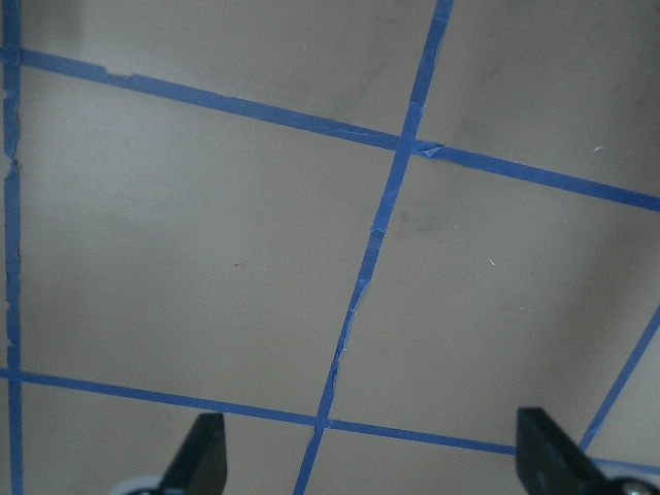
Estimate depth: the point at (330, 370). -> 381 millimeters
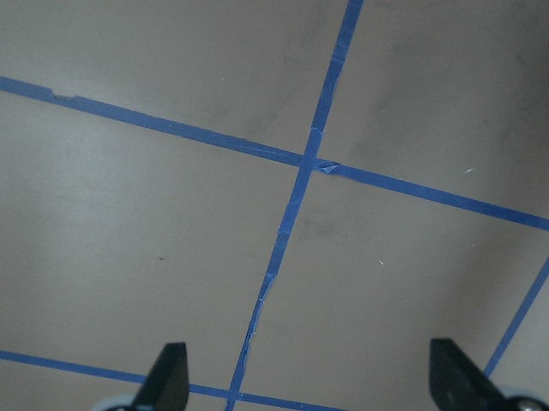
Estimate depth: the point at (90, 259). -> 324 millimeters
